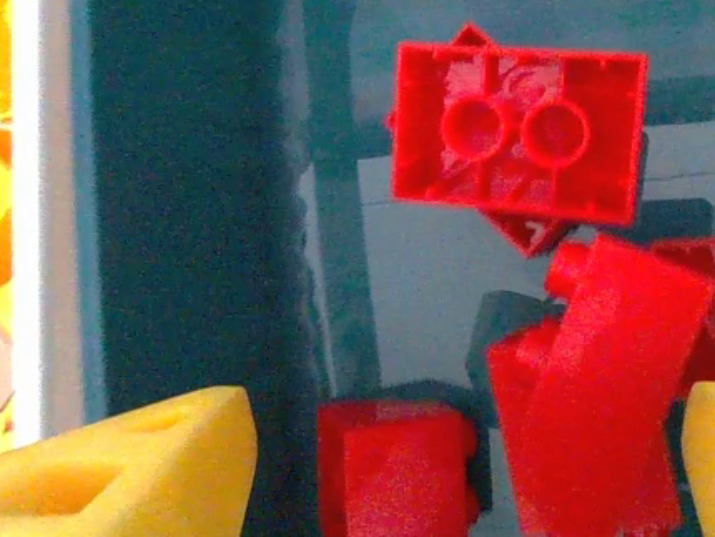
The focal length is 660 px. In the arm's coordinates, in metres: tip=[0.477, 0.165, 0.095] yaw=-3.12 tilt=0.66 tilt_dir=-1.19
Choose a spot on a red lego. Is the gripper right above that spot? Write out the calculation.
Red lego: at (399, 504)
Going straight down, the gripper lands at: (516, 380)
Gap right in the picture ~ -0.030 m
Gap up in the picture ~ -0.030 m
Picture right, in the arm's axes = (cos(yaw), sin(yaw)) = (cos(-3.12), sin(-3.12)) = (-1.000, -0.022)
Picture up, in the arm's axes = (-sin(yaw), cos(yaw)) = (0.022, -1.000)
Move = gap right * picture right + gap up * picture up = -0.030 * (-1.000, -0.022) + (-0.030) * (0.022, -1.000) = (0.029, 0.031) m
Target = tip + move = (0.477, 0.165) + (0.029, 0.031) = (0.506, 0.196) m
Distance to move = sqrt(0.029**2 + 0.031**2) = 0.042 m
Lined up (within 0.02 m)? 0.042 >= 0.02, so no
